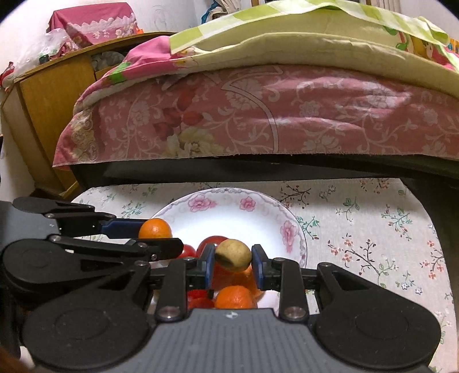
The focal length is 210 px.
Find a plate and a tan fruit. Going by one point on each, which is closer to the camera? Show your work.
Plate: pixel (249, 217), depth ≈ 24.9 cm
Tan fruit: pixel (233, 254), depth ≈ 14.0 cm
Comparison: 14.0 < 24.9
Closer: tan fruit
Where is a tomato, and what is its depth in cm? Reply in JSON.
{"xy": [188, 251], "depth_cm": 20.7}
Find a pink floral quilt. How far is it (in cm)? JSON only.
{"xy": [271, 109], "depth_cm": 23.1}
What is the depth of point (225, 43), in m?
0.215
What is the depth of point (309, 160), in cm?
24.7
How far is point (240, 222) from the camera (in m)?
0.250
